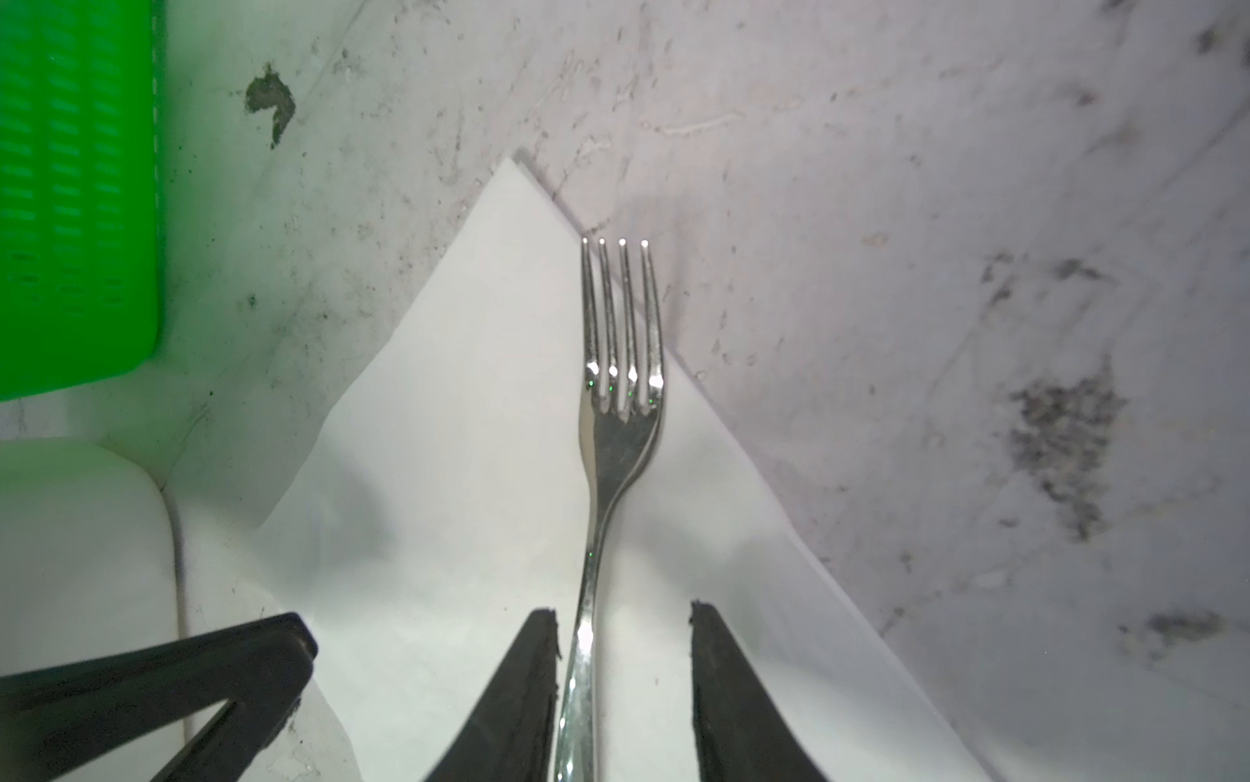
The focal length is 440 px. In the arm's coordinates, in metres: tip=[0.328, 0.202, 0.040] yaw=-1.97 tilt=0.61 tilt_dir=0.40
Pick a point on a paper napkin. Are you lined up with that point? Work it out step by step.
Paper napkin: at (459, 440)
Spot straight below the gripper: (651, 582)
Error right in the picture ≈ -0.064 m
Error up in the picture ≈ 0.030 m
Picture right, in the arm's axes = (cos(yaw), sin(yaw)) = (cos(-1.97), sin(-1.97)) = (-0.389, -0.921)
Picture up, in the arm's axes = (-sin(yaw), cos(yaw)) = (0.921, -0.389)
Move = error right × picture right + error up × picture up = -0.064 × (-0.389, -0.921) + 0.030 × (0.921, -0.389) = (0.053, 0.047) m
Target = tip + move = (0.328, 0.202) + (0.053, 0.047) = (0.381, 0.249) m
Distance to move = √(0.053² + 0.047²) = 0.071 m
Lined up (within 0.02 m)? 0.071 ≥ 0.02, so no
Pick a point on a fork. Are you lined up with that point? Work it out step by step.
Fork: at (619, 419)
Spot straight below the gripper: (651, 582)
Error right in the picture ≈ -0.008 m
Error up in the picture ≈ 0.040 m
Picture right, in the arm's axes = (cos(yaw), sin(yaw)) = (cos(-1.97), sin(-1.97)) = (-0.389, -0.921)
Picture up, in the arm's axes = (-sin(yaw), cos(yaw)) = (0.921, -0.389)
Move = error right × picture right + error up × picture up = -0.008 × (-0.389, -0.921) + 0.040 × (0.921, -0.389) = (0.040, -0.008) m
Target = tip + move = (0.328, 0.202) + (0.040, -0.008) = (0.368, 0.194) m
Distance to move = √(0.040² + (-0.008)²) = 0.041 m
Lined up (within 0.02 m)? 0.041 ≥ 0.02, so no
